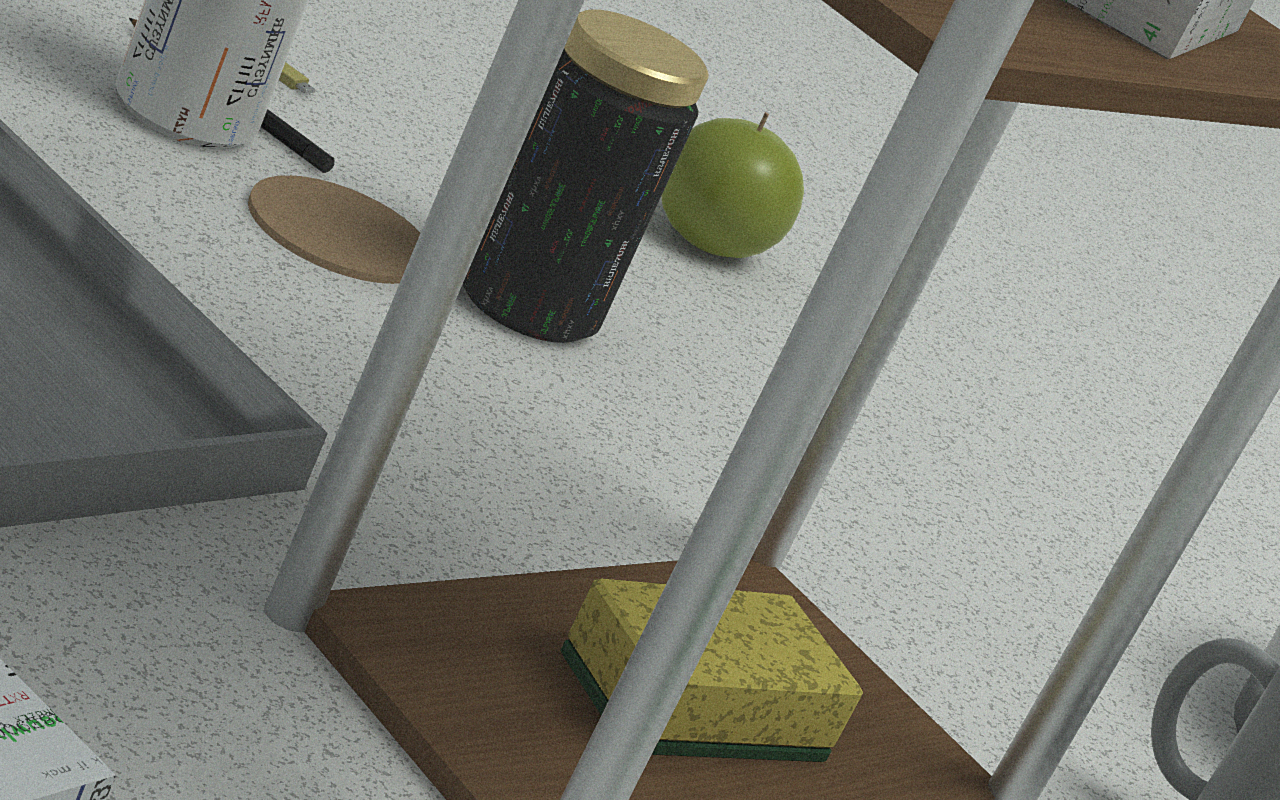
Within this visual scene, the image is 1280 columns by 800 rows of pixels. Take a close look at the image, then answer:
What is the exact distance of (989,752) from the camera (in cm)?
107.0

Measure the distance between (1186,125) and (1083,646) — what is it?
111.2cm

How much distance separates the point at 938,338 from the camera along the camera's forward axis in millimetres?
1439

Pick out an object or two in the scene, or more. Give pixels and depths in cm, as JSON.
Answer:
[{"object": "jar", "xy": [587, 178], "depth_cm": 119.0}, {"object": "coaster", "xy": [334, 227], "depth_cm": 123.7}]

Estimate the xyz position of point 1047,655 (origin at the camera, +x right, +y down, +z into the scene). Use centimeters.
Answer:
(17.7, 11.1, 116.5)

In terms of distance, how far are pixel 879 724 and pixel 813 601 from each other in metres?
0.10

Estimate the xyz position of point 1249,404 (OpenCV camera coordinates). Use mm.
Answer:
(214, 2, 942)

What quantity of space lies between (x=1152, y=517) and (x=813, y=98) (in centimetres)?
78.4

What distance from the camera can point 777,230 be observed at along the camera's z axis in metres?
1.39

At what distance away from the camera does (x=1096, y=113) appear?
195.7cm

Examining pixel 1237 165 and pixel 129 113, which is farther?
pixel 1237 165

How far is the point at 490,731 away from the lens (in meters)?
0.92

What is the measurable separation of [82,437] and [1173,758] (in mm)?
441

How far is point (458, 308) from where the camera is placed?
4.021 ft

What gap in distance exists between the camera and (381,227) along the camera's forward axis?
4.128ft

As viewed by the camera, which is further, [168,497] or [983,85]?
[168,497]

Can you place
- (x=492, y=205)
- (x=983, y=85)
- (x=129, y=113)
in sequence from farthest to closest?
(x=129, y=113) → (x=492, y=205) → (x=983, y=85)

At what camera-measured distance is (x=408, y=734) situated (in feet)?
2.97
